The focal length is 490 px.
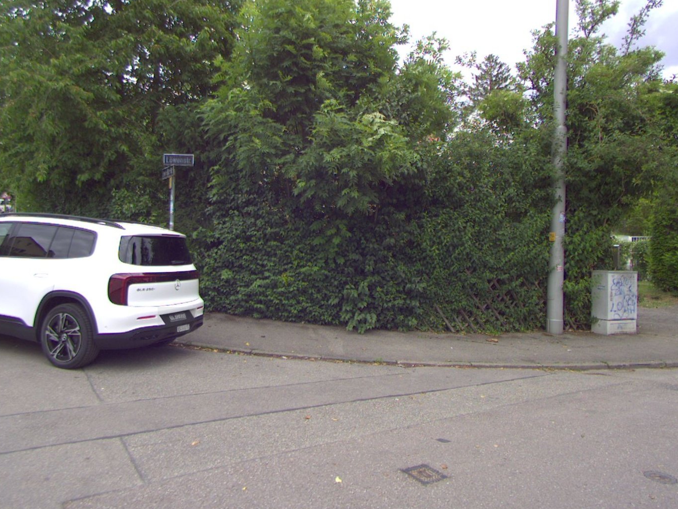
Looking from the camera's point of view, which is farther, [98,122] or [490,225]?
[98,122]

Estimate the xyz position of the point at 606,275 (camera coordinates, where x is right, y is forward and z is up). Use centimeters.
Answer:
(479, 936, -35)

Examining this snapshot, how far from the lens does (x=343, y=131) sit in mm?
7636

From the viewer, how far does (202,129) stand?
9.20 meters

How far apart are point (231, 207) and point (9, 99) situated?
4.54 meters

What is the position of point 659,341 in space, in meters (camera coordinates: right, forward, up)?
(5.12, 8.44, -1.33)

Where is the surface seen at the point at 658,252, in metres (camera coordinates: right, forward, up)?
(8.59, 14.19, 0.06)

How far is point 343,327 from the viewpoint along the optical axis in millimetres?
8051

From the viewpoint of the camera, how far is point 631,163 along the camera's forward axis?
362 inches

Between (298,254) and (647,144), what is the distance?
5666 millimetres

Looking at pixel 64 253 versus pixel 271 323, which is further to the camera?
pixel 271 323

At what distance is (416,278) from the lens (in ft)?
27.5

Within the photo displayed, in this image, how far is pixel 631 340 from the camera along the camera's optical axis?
8.30 metres

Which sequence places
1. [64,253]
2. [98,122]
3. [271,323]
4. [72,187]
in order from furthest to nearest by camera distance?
[72,187]
[98,122]
[271,323]
[64,253]

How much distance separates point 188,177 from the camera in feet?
30.5

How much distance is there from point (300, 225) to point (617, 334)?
563 centimetres

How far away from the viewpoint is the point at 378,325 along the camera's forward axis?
840cm

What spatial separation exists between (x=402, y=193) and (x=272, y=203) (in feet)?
7.59

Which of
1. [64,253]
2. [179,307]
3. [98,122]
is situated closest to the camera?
[64,253]

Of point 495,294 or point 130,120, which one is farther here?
point 130,120

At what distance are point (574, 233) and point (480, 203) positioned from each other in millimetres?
1765

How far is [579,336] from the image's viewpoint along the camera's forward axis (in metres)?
8.41

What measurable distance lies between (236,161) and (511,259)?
5.24 m
